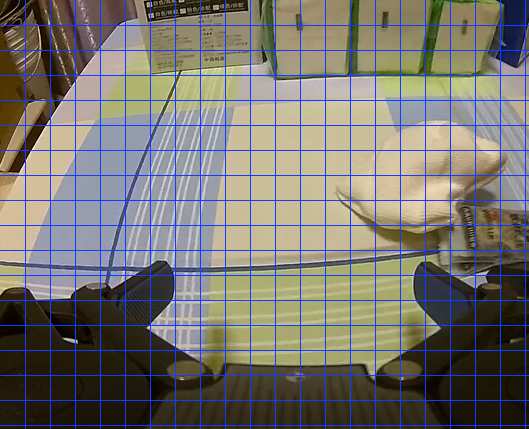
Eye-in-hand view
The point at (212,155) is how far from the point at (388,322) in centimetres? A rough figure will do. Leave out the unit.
19
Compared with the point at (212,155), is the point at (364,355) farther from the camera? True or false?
False.
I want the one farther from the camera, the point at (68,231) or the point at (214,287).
point at (68,231)
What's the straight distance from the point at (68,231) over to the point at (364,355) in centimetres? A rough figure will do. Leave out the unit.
22
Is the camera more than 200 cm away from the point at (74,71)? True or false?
False.
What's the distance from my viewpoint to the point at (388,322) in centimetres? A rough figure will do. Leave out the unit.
20
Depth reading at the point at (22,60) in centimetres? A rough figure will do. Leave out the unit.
99
